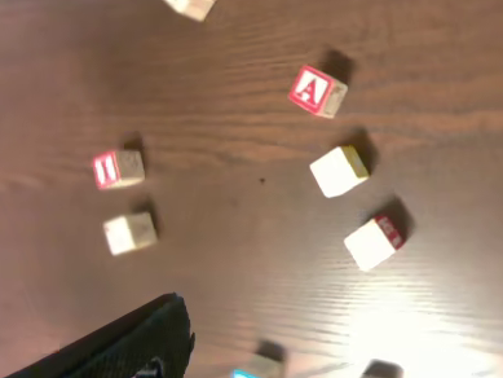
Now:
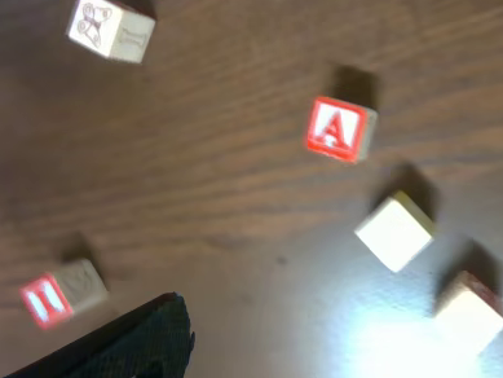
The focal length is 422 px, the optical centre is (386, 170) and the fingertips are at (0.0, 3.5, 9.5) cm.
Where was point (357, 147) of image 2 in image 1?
[322, 105]
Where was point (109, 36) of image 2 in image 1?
out of view
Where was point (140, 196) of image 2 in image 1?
[182, 114]
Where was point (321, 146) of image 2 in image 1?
[299, 100]
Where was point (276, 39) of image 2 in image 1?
[292, 22]
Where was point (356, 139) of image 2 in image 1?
[322, 99]
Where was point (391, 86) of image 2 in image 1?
[362, 70]
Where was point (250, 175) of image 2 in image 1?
[256, 114]
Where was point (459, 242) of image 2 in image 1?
[384, 193]
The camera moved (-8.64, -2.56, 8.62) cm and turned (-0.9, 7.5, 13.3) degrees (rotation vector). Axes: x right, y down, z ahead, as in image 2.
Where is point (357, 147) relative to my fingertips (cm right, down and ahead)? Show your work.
Match in image 1: (322, 105)
Lens distortion: small
Corrected for the turn = (322, 105) rotated by (0.9, -7.5, -13.3) degrees = (250, 120)
Shift in x = 250 − 357 = -107 px
Pixels from centre = 250 − 386 = -136 px
Depth = (focal length × move right − pixels from centre × move ahead) / shift = (422 × (-8.64) − (-136) × 8.62) / (-107) = (-3646.08 − (-1172.32)) / (-107) = -2473.76 / (-107) = 23.1 cm
Right of the camera = (x − centre x) × depth / focal length = (357 − 386) × 23.1 / 422 = -1.6 cm
Down from the camera = (y − centre y) × depth / focal length = (147 − 170) × 23.1 / 422 = -1.3 cm
Offset = (right, down, depth) − fingertips = (-1.6, -1.3, 23.1) − (0.0, 3.5, 9.5) = (-1.6, -4.8, 13.6) cm
Between the fingers? no
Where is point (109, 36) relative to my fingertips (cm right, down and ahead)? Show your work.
Match in image 1: out of view, so can't triangulate
Depth by eye ≈ 24.6 cm
Right of the camera ≈ -16.4 cm
Down from the camera ≈ -7.9 cm
Offset = (right, down, depth) − fingertips = (-16.4, -7.9, 24.6) − (0.0, 3.5, 9.5) = (-16.4, -11.4, 15.1) cm
Between the fingers? no
